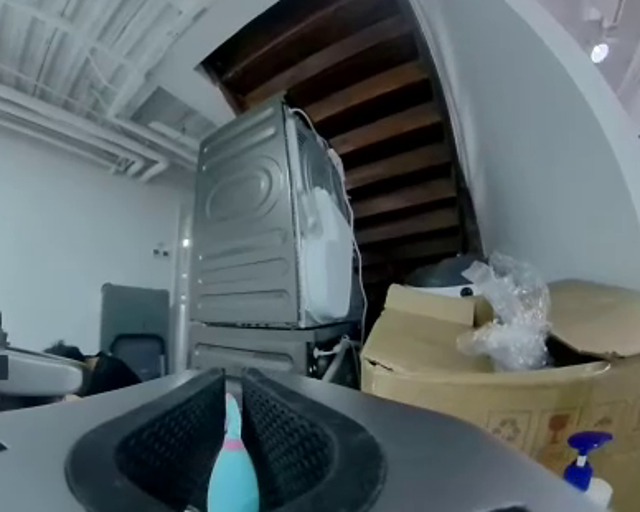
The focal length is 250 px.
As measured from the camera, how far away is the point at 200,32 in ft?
3.107

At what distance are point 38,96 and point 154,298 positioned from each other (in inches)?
80.78

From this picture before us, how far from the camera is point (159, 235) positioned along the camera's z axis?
2.085m

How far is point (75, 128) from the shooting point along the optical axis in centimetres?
114.0

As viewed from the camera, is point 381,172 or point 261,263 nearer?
point 261,263

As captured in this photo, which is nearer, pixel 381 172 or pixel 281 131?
pixel 281 131

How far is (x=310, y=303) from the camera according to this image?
2.340 ft

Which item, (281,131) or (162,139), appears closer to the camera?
(281,131)

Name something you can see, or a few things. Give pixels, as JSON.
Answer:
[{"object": "bottle", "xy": [230, 478]}]

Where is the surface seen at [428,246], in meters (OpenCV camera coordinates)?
(0.910, -0.069, 2.141)

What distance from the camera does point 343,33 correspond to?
1177 millimetres

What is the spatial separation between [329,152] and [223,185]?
0.526 metres

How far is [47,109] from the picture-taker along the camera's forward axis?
0.863m

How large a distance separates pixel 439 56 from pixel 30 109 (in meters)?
2.809

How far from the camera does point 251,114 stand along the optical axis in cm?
87.0

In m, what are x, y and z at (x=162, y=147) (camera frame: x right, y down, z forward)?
(-1.322, -0.958, 1.753)

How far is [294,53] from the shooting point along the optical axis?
125.5 cm

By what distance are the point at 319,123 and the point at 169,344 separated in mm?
2182
